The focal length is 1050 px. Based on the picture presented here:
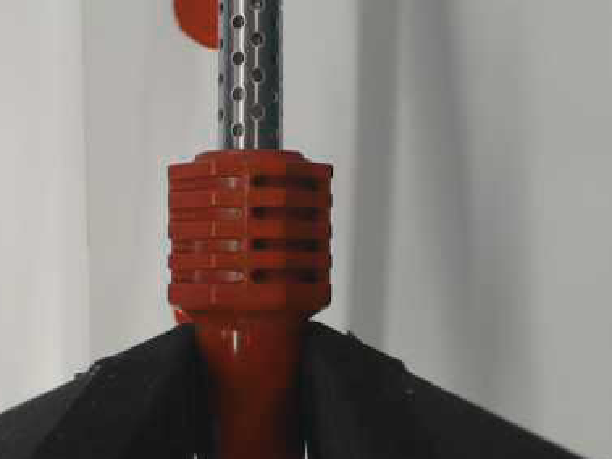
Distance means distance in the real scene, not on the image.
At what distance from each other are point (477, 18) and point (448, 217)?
4.3cm

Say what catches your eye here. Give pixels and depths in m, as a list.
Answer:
- soldering iron (249, 244): 0.146 m

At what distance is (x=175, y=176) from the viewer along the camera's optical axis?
0.505ft

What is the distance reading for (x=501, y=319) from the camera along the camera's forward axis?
24.7 cm

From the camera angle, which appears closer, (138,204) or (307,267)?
(307,267)

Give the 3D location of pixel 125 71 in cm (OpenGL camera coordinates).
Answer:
(-3.5, 3.1, -20.6)

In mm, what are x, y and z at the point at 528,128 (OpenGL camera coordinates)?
(49, 22, -236)

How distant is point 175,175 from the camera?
0.15 metres

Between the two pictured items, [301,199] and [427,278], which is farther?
[427,278]

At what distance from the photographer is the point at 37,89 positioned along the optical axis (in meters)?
0.21

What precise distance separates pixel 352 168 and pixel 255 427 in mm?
95

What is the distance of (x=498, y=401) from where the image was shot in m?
0.25

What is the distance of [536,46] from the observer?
23.2 centimetres

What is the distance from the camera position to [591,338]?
0.25 metres

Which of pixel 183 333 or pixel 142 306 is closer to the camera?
pixel 183 333

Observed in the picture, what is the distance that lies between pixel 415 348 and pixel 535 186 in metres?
0.05

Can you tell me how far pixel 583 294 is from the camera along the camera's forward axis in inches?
9.80

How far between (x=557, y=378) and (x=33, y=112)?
136mm
